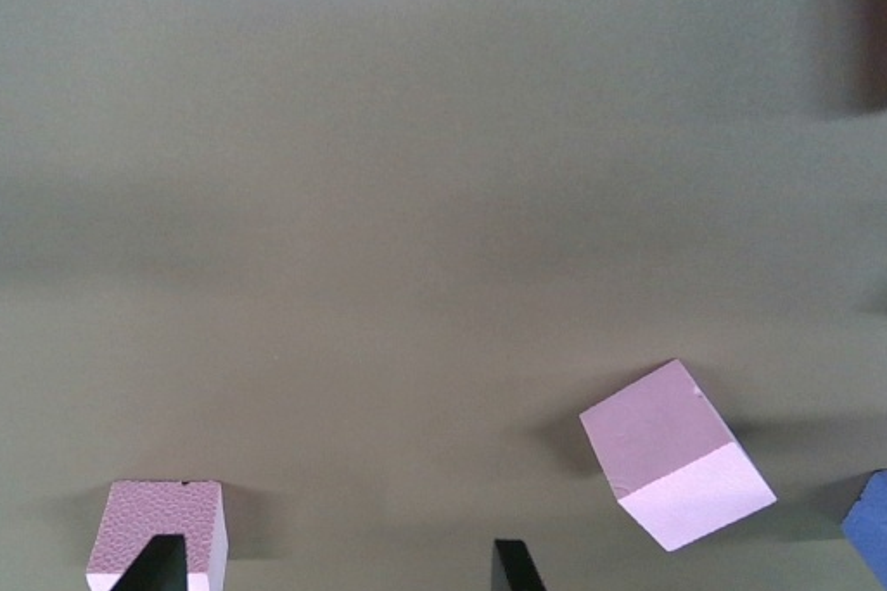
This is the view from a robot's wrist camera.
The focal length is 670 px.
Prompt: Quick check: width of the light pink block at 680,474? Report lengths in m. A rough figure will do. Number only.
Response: 0.06

